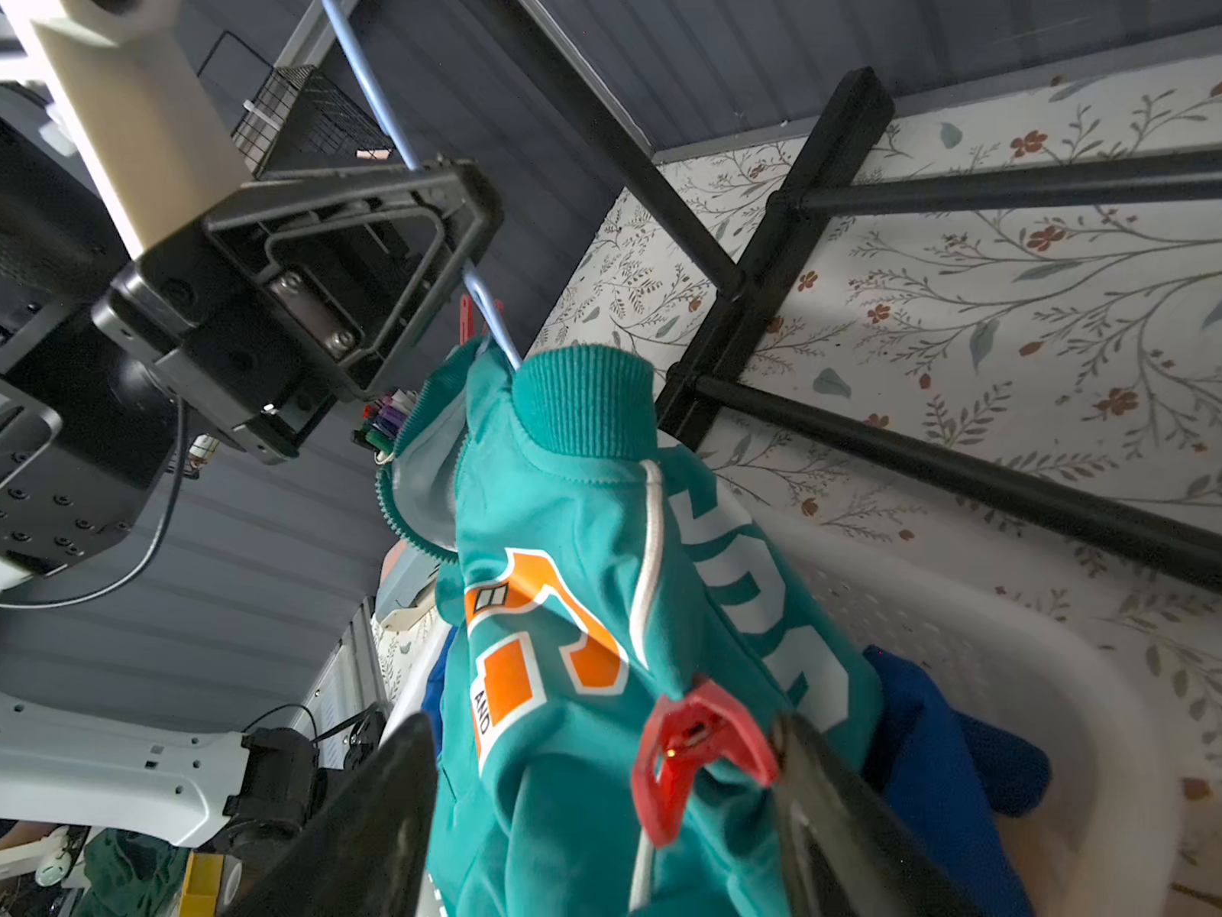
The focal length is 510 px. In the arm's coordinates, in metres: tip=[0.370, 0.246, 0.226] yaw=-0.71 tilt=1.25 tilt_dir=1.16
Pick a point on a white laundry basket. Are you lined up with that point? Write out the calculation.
White laundry basket: at (1011, 666)
Where the gripper would land if lowered vertically: (660, 755)
Error right in the picture ≈ 0.055 m
Error up in the picture ≈ 0.030 m
Picture right, in the arm's axes = (cos(yaw), sin(yaw)) = (cos(-0.71), sin(-0.71)) = (0.758, -0.652)
Picture up, in the arm's axes = (-sin(yaw), cos(yaw)) = (0.652, 0.758)
Move = error right × picture right + error up × picture up = 0.055 × (0.758, -0.652) + 0.030 × (0.652, 0.758) = (0.061, -0.013) m
New position = tip + move = (0.370, 0.246) + (0.061, -0.013) = (0.431, 0.233) m
Distance to move = √(0.061² + (-0.013)²) = 0.062 m
Lined up (within 0.02 m)? 0.062 ≥ 0.02, so no
